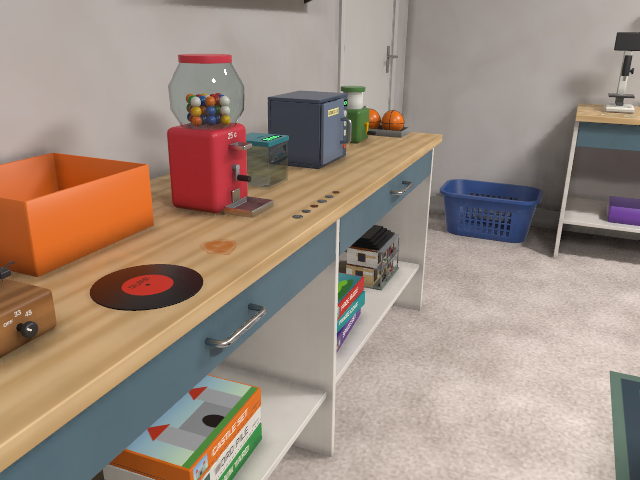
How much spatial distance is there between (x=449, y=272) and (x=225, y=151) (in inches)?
77.19

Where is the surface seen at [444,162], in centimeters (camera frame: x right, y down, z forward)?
(81.6, -50.8, 381.1)

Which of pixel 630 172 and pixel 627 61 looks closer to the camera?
pixel 627 61

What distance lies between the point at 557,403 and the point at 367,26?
2029 mm

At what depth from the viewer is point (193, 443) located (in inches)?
46.86

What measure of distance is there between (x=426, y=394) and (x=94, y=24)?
1500 millimetres

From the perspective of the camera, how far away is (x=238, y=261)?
103.5cm

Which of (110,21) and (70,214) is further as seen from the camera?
(110,21)

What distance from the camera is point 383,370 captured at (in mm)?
2124

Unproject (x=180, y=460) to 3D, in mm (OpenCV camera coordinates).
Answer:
(-274, 433, 1143)

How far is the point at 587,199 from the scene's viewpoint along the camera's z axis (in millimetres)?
3506

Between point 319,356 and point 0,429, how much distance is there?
105.4 centimetres

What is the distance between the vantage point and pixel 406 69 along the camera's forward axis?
372.3 cm

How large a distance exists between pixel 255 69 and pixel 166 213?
3.012 ft

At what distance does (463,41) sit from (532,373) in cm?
221.0

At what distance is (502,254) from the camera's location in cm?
323.7

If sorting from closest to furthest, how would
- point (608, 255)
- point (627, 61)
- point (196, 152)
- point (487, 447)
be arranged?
point (196, 152), point (487, 447), point (627, 61), point (608, 255)

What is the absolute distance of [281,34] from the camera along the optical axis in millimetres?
2166

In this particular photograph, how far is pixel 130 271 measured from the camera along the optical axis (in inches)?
38.63

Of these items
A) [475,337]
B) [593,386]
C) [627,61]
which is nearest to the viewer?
[593,386]

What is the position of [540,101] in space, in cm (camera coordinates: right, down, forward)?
(131.4, -82.5, 346.7)

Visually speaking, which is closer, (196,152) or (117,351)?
(117,351)

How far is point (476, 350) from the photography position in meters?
2.264
